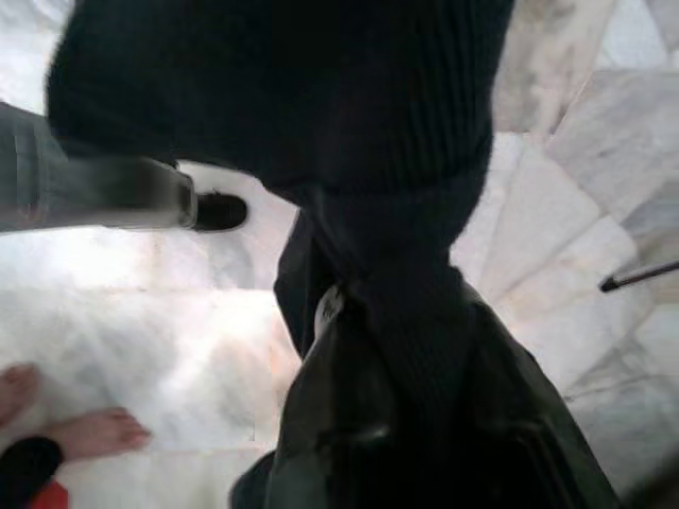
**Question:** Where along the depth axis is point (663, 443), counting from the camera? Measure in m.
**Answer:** 0.924 m

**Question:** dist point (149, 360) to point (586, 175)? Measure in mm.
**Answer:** 925 mm

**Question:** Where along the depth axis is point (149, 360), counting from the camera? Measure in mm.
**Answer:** 783 mm

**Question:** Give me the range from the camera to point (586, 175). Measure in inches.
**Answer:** 33.9 in

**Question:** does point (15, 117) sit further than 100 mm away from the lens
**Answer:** yes

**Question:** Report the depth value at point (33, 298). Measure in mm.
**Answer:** 754 mm

